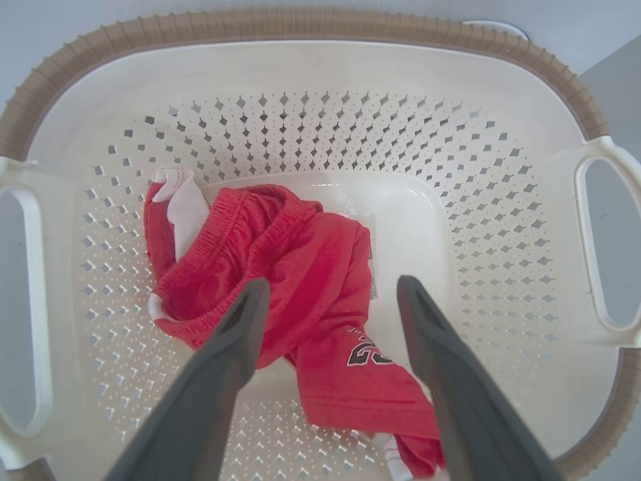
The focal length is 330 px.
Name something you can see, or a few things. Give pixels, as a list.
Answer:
- basket [305, 27]

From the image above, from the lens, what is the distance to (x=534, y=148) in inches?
6.89

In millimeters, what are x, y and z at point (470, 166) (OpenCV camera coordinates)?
(101, -50, 216)

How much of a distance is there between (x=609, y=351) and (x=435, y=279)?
0.408ft

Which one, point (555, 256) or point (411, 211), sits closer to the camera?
point (555, 256)

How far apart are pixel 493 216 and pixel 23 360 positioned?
0.376 meters

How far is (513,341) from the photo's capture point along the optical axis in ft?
0.623

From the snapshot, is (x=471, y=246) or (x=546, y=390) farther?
(x=471, y=246)

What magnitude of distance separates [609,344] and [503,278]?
68 millimetres

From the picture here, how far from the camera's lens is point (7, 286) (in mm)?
262

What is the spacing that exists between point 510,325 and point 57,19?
11.94 inches

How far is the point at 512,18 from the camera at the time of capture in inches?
7.51

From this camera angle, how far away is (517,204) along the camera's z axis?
0.191 meters

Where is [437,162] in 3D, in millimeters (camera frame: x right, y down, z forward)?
(85, -56, 234)

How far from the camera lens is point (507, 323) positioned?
19.5 centimetres

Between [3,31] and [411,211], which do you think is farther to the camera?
[411,211]

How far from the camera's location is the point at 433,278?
0.256 meters

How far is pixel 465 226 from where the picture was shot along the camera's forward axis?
22.9cm
